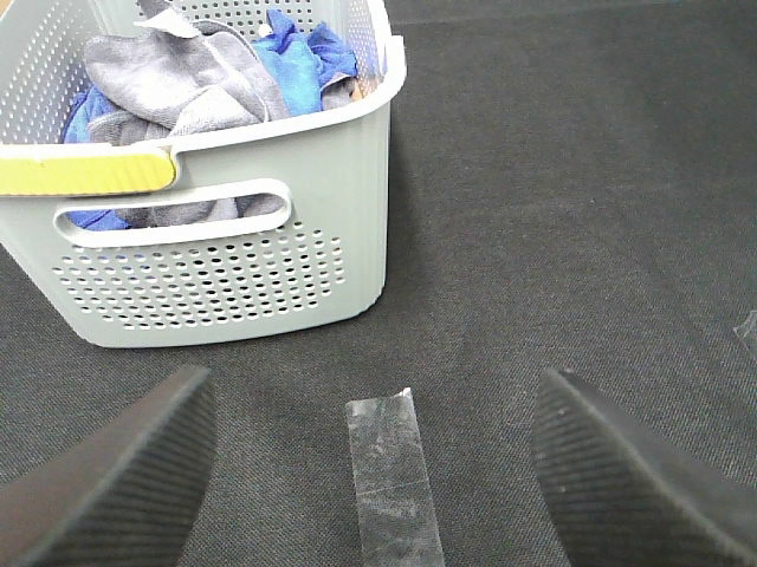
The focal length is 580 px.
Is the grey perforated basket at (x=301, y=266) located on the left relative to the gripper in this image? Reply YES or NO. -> YES.
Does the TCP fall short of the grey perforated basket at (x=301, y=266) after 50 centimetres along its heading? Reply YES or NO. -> NO.
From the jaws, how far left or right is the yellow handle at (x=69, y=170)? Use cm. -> Close to 14 centimetres to the left.
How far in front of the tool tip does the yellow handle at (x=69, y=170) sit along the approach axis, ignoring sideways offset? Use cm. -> That'd be 17 centimetres.
